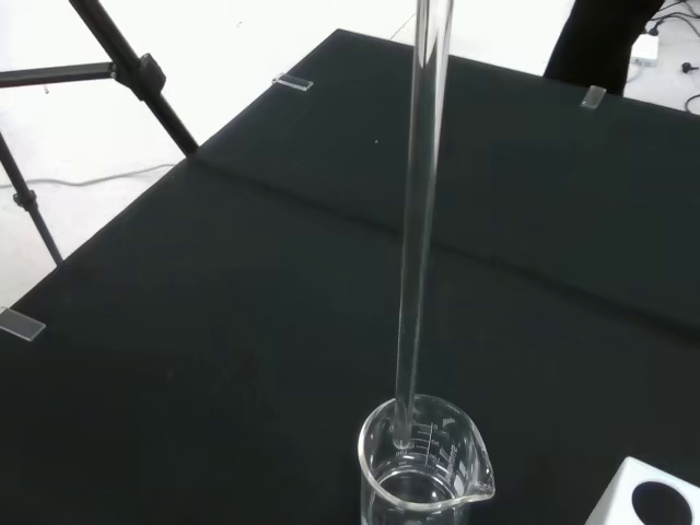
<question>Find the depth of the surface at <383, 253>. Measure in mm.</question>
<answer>Approximately 602 millimetres.</answer>
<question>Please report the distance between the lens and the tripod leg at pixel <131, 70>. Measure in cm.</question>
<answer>Approximately 67.2 centimetres.</answer>
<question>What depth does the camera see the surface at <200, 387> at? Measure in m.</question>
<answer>Approximately 0.499 metres.</answer>
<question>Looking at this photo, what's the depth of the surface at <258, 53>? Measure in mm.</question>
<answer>Approximately 2176 millimetres.</answer>
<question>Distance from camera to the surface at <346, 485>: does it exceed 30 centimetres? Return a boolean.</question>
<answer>True</answer>
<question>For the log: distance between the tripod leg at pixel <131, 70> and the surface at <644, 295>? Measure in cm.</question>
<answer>Approximately 52.5 centimetres.</answer>
